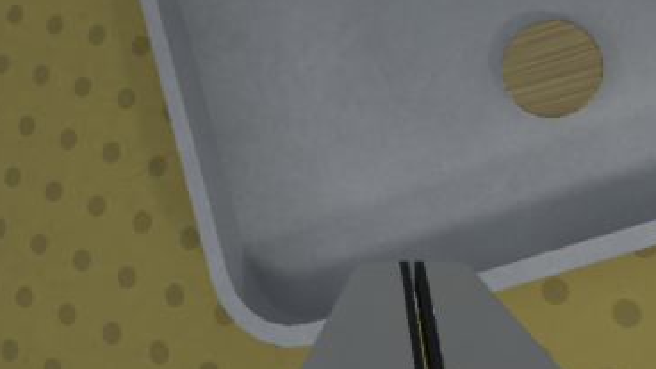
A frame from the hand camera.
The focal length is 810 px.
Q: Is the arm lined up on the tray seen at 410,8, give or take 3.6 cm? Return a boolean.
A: true
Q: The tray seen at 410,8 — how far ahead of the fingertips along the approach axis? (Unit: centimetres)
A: 8.1 cm
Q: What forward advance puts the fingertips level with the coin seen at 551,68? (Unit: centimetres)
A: 6.3 cm
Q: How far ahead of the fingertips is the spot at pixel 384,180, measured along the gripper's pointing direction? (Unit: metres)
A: 0.065 m
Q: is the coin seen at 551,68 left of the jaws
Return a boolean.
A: false
